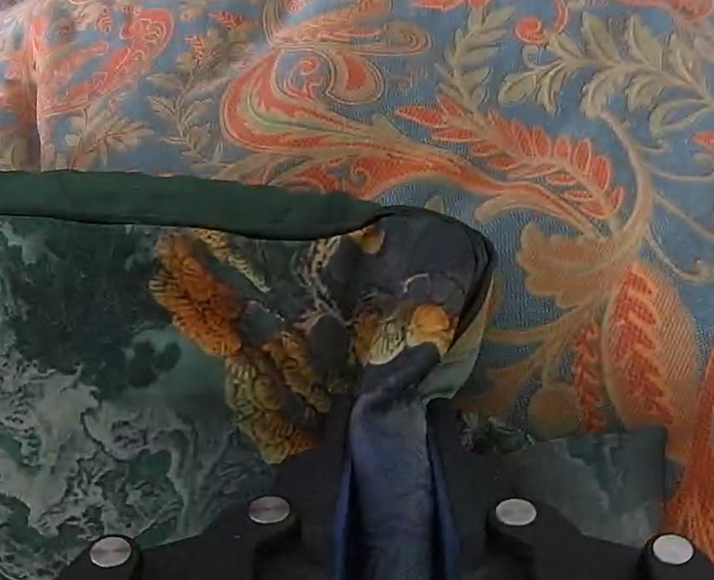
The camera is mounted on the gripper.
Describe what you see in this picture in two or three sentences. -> A dark gripper at the bottom of the view is pinching a fold of dark green and bluish-grey fabric with orange and yellow patterned areas. The fabric has a plain green band along its upper edge. Behind it is a blue cloth covered in orange and beige leafy, paisley-like designs.
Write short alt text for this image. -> A black gripper pinches a dark green patterned fabric in front of a blue cloth with orange and beige leafy swirls.
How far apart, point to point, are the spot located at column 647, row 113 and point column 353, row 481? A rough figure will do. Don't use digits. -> Fifteen centimetres.
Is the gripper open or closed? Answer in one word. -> Closed
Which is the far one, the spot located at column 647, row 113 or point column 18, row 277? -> The spot located at column 647, row 113.
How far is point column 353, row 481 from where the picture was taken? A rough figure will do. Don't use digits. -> Nine centimetres.
